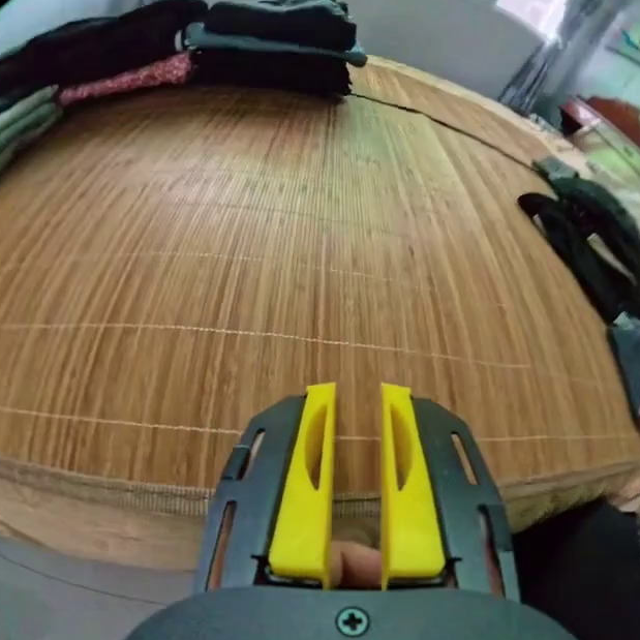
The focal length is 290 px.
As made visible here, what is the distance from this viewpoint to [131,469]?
123 mm

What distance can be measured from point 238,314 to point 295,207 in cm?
12.2

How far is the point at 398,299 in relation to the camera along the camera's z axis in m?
0.216

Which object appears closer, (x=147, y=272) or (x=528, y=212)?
(x=147, y=272)

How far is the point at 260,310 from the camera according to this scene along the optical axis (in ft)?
0.620

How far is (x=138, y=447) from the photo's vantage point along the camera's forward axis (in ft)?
0.428

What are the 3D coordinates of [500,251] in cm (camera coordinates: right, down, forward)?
(20.0, -8.8, 29.3)

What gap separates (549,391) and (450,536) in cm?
22.5

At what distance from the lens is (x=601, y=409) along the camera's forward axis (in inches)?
8.06

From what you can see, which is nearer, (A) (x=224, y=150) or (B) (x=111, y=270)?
(B) (x=111, y=270)

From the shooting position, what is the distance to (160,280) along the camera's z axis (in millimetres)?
191

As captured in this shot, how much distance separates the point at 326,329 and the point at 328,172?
0.200m

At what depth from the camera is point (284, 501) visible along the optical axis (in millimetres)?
67

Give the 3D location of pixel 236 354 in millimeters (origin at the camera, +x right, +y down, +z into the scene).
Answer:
(-50, 19, 169)

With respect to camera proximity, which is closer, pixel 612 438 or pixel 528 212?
pixel 612 438

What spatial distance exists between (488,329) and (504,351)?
0.074ft

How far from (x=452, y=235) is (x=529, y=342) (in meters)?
0.134

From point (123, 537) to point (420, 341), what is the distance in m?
0.226

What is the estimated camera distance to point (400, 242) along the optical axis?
25.6cm

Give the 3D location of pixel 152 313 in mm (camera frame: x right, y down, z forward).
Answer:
(-108, -9, 176)

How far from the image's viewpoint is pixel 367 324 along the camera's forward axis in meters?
0.198
